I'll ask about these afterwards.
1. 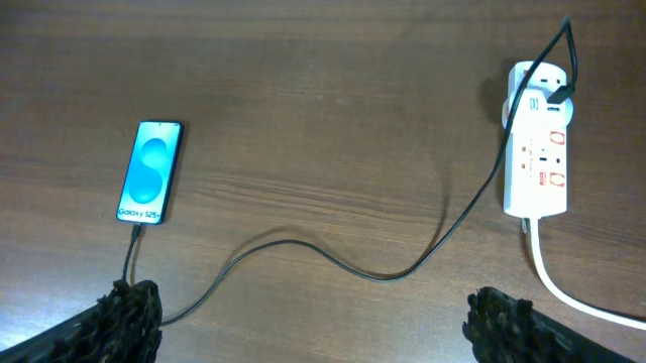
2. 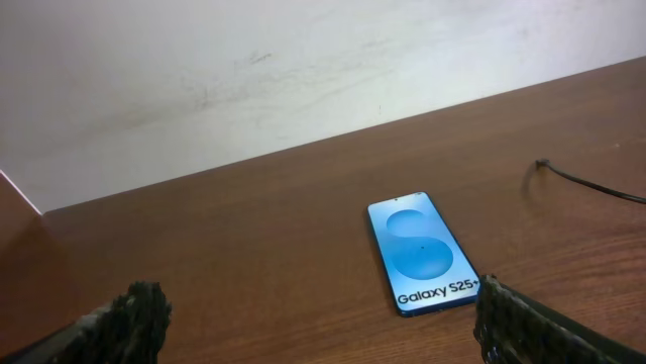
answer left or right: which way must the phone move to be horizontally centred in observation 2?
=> left
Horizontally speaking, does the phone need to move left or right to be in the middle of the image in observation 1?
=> right
